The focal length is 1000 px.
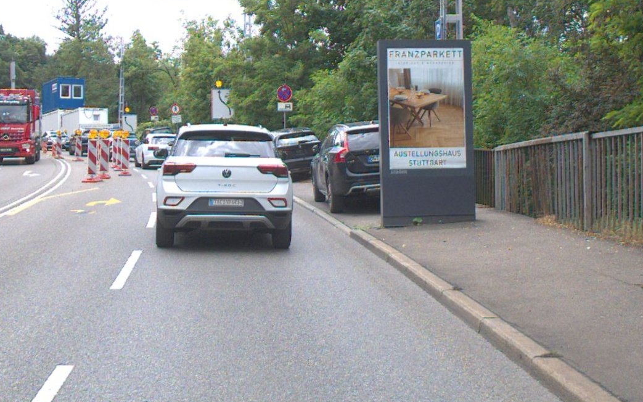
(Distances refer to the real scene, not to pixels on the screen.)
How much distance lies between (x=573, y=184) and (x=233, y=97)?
136 ft

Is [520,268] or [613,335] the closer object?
[613,335]

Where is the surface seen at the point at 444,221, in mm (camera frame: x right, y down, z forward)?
(1802, 282, 14745)

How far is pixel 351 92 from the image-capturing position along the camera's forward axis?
33.7 m

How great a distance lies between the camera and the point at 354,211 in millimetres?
17910

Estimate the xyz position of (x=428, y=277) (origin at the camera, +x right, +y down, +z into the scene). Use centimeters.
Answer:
(106, 72, 1002)

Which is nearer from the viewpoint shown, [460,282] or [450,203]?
[460,282]

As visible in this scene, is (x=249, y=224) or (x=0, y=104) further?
(x=0, y=104)

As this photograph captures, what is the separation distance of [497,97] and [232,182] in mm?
11705

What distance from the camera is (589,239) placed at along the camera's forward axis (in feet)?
39.1

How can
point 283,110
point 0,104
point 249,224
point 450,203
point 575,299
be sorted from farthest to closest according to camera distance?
point 0,104
point 283,110
point 450,203
point 249,224
point 575,299

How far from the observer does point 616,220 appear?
492 inches

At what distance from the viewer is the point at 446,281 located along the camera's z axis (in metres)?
9.53

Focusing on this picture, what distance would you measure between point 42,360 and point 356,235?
8337mm

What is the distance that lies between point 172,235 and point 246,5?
116 ft

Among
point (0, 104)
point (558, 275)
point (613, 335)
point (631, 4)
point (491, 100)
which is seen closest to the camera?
point (613, 335)

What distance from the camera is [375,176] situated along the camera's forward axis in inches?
686

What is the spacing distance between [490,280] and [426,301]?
0.73 meters

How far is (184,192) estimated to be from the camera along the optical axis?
11948 millimetres

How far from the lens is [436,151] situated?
14.8 meters

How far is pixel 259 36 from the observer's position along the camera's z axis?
173 feet

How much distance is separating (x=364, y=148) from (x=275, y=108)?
2593 centimetres

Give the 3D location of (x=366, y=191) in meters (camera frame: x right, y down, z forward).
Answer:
(0.83, -0.17, 18.39)
